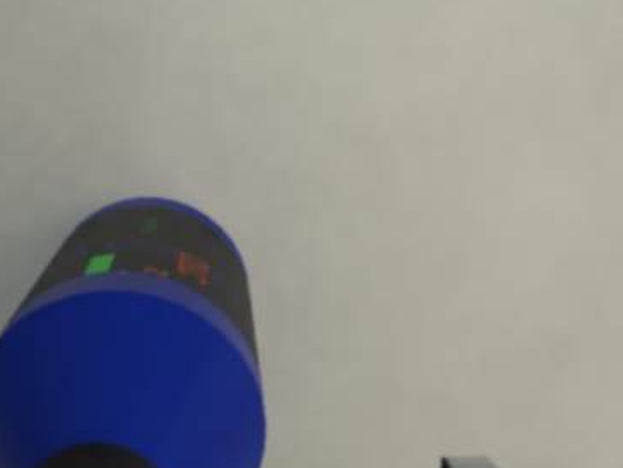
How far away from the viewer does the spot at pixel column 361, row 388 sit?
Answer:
about 31.7 cm
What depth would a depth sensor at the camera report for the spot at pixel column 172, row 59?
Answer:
about 28.3 cm
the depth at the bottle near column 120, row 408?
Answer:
about 16.9 cm
